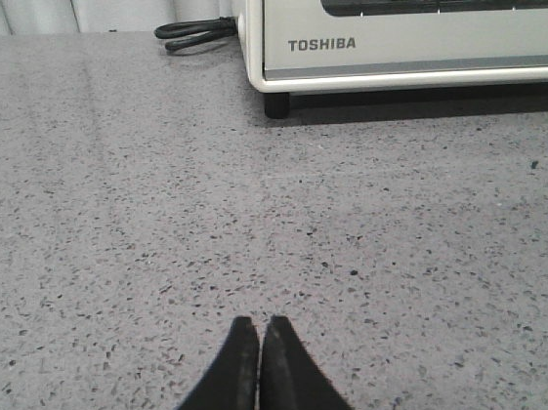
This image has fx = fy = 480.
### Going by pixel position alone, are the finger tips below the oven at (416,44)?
yes

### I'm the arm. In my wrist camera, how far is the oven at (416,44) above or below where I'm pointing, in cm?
6.6 centimetres up

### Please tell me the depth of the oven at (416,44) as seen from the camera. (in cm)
approximately 28.2 centimetres

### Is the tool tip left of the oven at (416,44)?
yes

